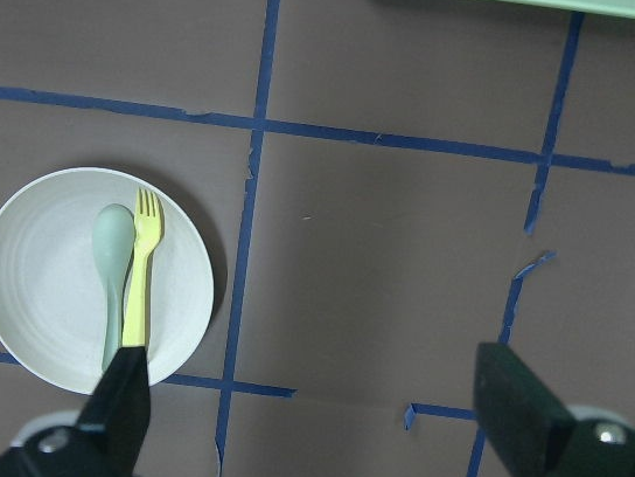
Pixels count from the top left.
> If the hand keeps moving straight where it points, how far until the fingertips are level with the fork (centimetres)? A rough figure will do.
30 centimeters
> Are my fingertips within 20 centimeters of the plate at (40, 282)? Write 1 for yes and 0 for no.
0
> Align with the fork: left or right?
left
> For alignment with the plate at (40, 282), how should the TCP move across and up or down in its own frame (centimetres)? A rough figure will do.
left by 22 centimeters, down by 8 centimeters
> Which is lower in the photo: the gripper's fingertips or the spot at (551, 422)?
the spot at (551, 422)
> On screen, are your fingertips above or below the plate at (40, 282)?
below
